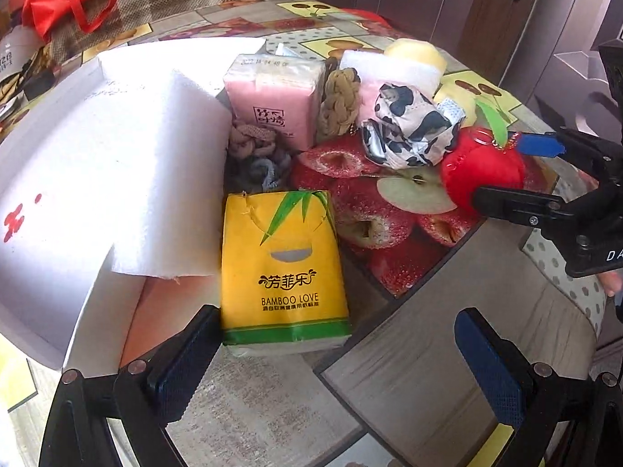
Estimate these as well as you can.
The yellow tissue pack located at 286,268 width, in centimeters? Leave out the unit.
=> 5.1
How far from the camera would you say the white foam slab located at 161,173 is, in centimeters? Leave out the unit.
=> 9.6
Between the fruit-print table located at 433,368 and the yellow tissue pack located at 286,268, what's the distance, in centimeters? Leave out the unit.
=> 8.8
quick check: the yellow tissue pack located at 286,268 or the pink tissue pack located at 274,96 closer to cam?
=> yellow tissue pack
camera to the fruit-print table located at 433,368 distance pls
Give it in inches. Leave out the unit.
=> 4.9
